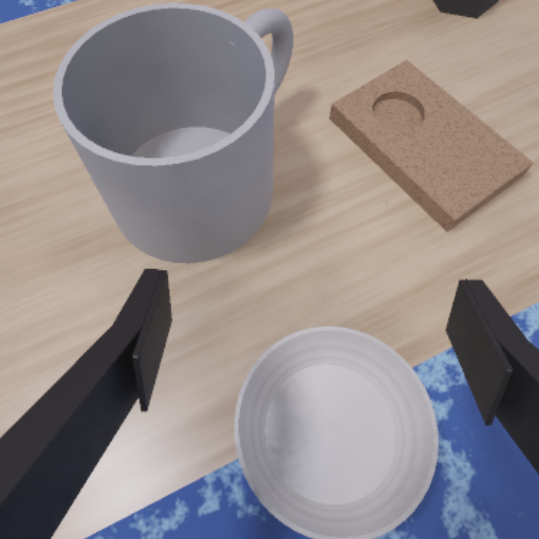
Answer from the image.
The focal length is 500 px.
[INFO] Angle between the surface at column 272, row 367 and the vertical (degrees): 29
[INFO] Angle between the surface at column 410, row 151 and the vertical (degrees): 90
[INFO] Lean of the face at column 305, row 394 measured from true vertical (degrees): 90
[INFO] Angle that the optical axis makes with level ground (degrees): 66
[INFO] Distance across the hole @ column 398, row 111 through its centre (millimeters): 26
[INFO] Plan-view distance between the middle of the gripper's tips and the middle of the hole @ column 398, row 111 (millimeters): 145
